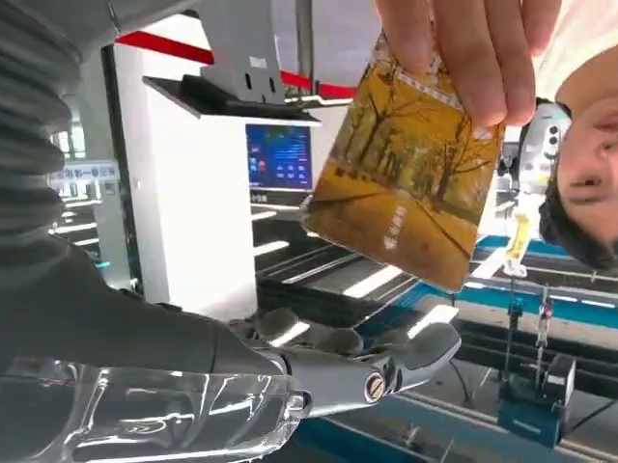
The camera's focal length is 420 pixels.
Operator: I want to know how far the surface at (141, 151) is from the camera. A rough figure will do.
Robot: 11 feet.
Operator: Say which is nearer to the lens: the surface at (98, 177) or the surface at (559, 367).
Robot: The surface at (559, 367).
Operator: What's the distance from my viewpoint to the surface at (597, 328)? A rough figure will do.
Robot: 12 feet.
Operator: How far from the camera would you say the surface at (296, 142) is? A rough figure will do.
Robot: 27 feet.
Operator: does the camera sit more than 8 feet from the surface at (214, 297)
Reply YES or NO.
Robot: YES.
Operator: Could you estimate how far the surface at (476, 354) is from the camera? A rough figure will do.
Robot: 11 feet.
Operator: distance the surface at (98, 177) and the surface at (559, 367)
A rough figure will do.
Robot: 12 feet.
